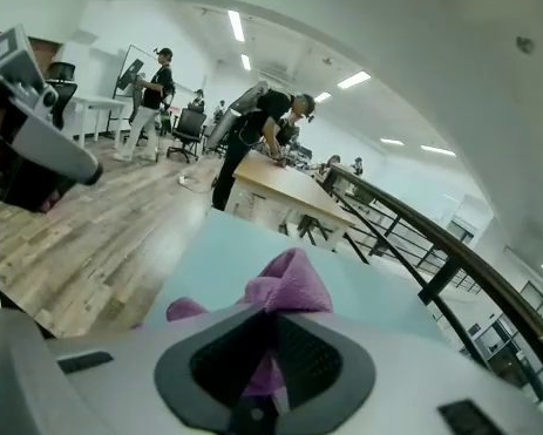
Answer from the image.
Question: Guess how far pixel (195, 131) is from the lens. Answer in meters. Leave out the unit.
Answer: 3.328

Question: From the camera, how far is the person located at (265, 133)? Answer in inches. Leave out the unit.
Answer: 60.1

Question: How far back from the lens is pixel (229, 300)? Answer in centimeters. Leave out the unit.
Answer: 27.1

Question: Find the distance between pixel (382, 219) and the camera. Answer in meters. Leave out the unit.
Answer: 2.426

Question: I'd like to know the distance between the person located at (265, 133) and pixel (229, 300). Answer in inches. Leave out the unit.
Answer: 61.1

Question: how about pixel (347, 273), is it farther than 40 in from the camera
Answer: no

